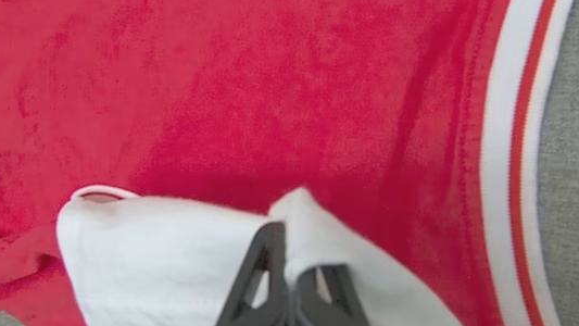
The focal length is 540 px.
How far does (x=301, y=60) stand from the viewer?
0.177 m

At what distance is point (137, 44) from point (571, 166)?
0.529 ft

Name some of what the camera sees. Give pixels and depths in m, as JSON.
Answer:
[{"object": "collar", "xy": [529, 111], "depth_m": 0.150}, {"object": "white sleeve", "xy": [176, 275], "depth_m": 0.135}]

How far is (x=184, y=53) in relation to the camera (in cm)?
20.2

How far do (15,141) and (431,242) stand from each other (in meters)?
0.193

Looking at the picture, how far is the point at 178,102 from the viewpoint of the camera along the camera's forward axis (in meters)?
0.201

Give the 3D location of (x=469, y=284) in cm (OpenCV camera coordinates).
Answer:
(5.2, 3.5, 15.4)

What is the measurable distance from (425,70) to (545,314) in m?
0.077

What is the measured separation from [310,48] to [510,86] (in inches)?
2.45

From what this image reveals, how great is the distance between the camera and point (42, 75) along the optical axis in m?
0.238

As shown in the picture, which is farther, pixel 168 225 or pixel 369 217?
pixel 369 217

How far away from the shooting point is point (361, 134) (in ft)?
0.544

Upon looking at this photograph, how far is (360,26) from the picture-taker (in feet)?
0.546

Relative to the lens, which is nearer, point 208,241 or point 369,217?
point 208,241

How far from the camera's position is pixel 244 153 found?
0.188 m

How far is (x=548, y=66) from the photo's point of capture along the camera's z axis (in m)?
0.150

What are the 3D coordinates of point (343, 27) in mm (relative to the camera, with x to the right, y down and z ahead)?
(17, -42, 169)

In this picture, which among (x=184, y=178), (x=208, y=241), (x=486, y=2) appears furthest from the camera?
(x=184, y=178)
